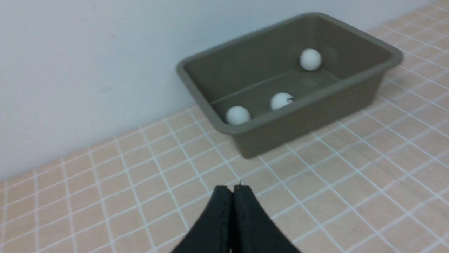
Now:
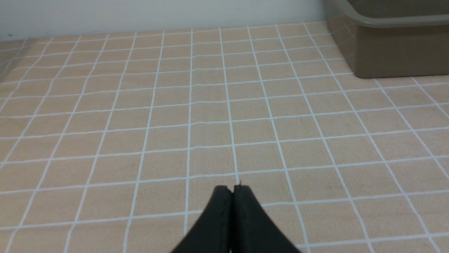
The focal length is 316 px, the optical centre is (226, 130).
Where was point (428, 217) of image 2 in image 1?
out of view
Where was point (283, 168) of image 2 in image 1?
out of view
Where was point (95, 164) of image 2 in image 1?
out of view
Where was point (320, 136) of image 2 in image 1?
hidden
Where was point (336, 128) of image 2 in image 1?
hidden
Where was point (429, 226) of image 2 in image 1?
out of view
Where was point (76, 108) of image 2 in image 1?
out of view
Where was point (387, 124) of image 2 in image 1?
[278, 202]
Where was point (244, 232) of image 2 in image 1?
on the gripper
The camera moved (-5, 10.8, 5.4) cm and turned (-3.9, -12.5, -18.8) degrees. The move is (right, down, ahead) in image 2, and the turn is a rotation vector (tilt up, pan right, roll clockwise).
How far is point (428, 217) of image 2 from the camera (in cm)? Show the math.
In image 1: out of view, so can't triangulate
Estimated depth ≈ 26.7 cm
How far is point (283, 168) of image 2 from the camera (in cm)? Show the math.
In image 1: out of view, so can't triangulate
Estimated depth ≈ 31.0 cm
